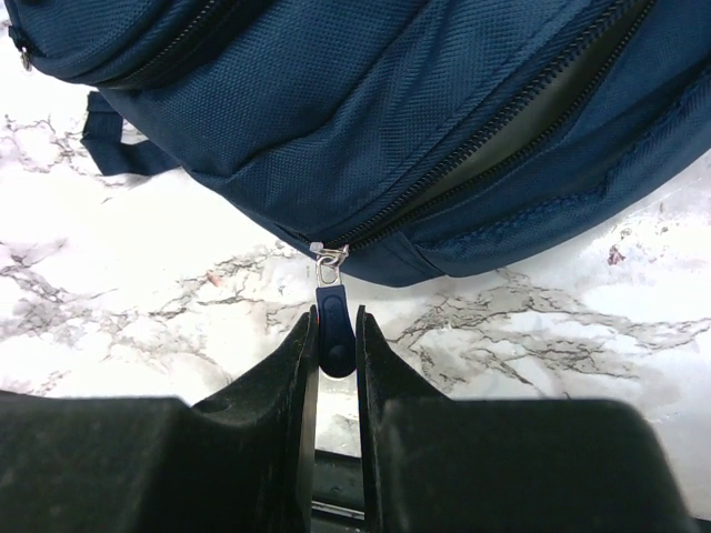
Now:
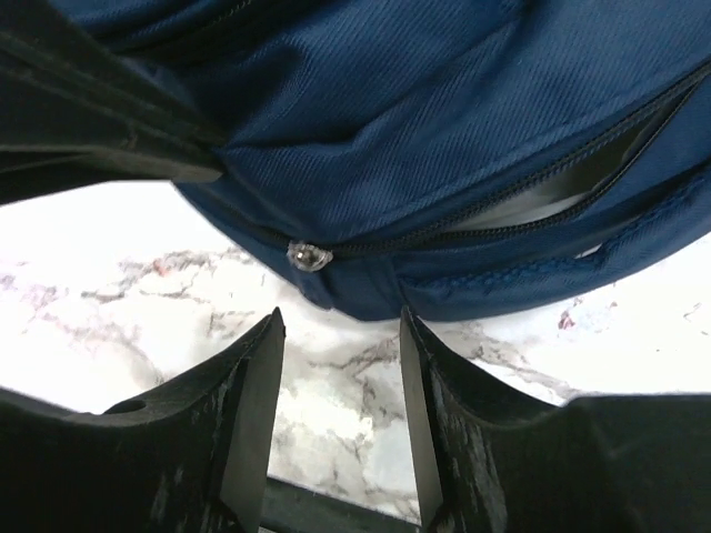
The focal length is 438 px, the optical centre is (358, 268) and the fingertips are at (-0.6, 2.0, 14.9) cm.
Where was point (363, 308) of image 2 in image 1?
[397, 277]
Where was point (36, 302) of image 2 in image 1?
[112, 329]
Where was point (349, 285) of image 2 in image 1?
[375, 260]
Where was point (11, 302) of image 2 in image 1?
[92, 333]
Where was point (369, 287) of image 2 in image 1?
[392, 257]
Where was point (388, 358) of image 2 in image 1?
[440, 324]
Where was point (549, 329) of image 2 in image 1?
[599, 267]
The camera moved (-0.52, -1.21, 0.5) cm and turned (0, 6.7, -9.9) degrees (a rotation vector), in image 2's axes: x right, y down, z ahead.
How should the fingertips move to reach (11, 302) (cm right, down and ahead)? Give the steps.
Match in image 1: (92, 333)
Lens distortion: small
With the camera's turn undone = (92, 333) rotated by (0, -6.7, 9.9) degrees = (8, 283)
Shift in y = 283 - 302 = -19 px
Pixels from centre = 283 - 268 = 15 px
Depth = (focal length × move down - pixels from centre × move ahead) / shift = (438 × (-1.21) - 15 × 0.5) / (-19) = (-529.98 - 7.5) / (-19) = -537.48 / (-19) = 28.3 cm
Right of the camera ≈ -22.8 cm
Down from the camera ≈ 2.2 cm
Offset = (right, down, depth) - fingertips = (-22.8, 2.2, 28.3) - (-0.6, 2.0, 14.9) = (-22.2, 0.2, 13.4) cm
Between the fingers? no
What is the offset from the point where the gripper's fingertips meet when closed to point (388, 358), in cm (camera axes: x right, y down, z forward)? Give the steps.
Match in image 1: (440, 324)
Lens distortion: small
With the camera's turn undone = (440, 324) rotated by (0, -6.7, 9.9) degrees = (378, 332)
Shift in y = 332 - 358 = -26 px
Pixels from centre = 332 - 268 = 64 px
Depth = (focal length × move down - pixels from centre × move ahead) / shift = (438 × (-1.21) - 64 × 0.5) / (-26) = (-529.98 - 32) / (-26) = -561.98 / (-26) = 21.6 cm
Right of the camera = (x - centre x) × depth / focal length = (388 - 358) × 21.6 / 438 = 1.5 cm
Down from the camera = (y - centre y) × depth / focal length = (358 - 268) × 21.6 / 438 = 4.4 cm
Offset = (right, down, depth) - fingertips = (1.5, 4.4, 21.6) - (-0.6, 2.0, 14.9) = (2.1, 2.4, 6.7) cm
Between the fingers? no
